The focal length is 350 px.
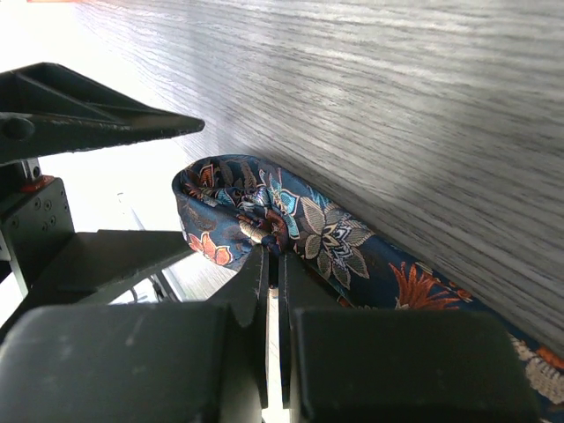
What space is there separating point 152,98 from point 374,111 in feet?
0.729

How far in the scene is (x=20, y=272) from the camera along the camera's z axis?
0.166 meters

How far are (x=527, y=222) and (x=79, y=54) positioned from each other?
608 mm

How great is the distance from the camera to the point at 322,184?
126mm

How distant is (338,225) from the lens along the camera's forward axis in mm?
118

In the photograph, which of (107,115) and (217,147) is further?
(217,147)

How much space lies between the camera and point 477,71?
7.1 centimetres

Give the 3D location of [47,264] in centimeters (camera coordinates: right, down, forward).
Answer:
(-12.8, 2.9, 18.5)

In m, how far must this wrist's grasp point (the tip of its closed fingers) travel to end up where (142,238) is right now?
0.103

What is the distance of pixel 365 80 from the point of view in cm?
9.5

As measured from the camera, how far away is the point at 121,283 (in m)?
0.182

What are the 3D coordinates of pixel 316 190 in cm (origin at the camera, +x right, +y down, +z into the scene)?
(1.2, -0.7, 12.6)

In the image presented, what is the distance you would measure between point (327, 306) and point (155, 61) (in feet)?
0.733

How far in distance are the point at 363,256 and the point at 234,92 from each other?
0.096 metres

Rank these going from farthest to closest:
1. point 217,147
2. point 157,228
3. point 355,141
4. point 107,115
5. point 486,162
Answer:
point 157,228 > point 217,147 > point 107,115 > point 355,141 > point 486,162

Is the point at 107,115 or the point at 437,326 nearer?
the point at 437,326

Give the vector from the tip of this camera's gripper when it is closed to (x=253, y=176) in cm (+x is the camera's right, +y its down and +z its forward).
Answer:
(-1.1, -3.3, 0.4)

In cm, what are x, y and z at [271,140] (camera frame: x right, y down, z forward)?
(-0.5, -3.0, 14.5)

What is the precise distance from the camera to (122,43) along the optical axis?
0.957 ft

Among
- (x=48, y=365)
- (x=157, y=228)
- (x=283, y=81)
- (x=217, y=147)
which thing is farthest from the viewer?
(x=157, y=228)

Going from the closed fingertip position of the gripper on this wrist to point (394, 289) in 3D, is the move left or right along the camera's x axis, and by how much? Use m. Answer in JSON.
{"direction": "right", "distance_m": 0.036}

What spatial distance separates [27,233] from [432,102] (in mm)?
188

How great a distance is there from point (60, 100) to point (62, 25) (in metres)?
0.523

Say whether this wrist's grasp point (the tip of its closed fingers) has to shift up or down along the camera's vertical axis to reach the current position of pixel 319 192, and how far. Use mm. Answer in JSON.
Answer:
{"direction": "up", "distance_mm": 25}

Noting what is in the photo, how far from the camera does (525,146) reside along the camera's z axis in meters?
0.068

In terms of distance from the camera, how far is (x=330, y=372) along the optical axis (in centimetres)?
3.7

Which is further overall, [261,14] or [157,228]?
[157,228]
